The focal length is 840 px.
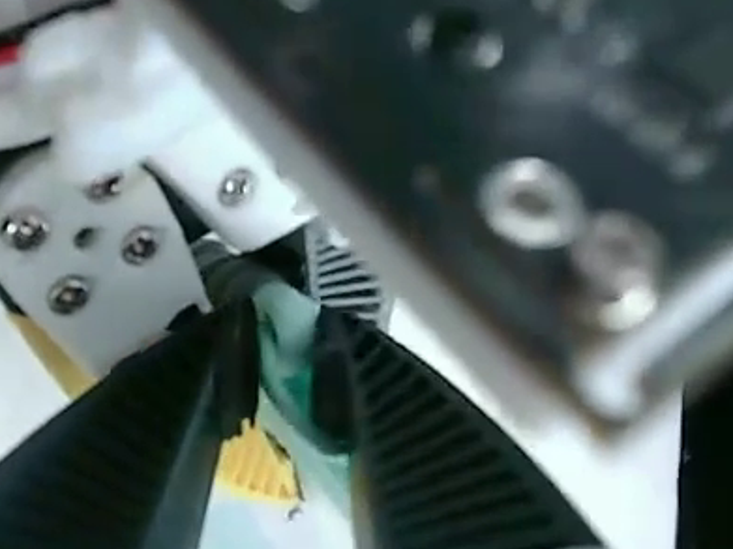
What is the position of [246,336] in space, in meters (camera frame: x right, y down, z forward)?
(-0.018, 0.009, 0.128)

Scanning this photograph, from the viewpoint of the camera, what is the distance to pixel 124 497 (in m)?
0.09

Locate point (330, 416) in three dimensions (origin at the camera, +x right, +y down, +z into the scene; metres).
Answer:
(-0.005, 0.020, 0.121)

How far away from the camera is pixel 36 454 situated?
97mm

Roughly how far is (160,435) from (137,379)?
12mm

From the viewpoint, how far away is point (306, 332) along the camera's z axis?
0.13m

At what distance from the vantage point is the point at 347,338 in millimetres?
125

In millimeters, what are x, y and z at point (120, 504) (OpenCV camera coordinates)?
(-26, 24, 90)

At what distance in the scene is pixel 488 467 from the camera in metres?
0.10

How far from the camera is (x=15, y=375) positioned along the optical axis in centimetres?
28.0

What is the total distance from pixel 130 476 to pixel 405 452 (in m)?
0.03

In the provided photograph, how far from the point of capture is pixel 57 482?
0.09m

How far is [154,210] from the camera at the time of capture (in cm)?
13.1

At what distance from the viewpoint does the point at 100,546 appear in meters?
0.09
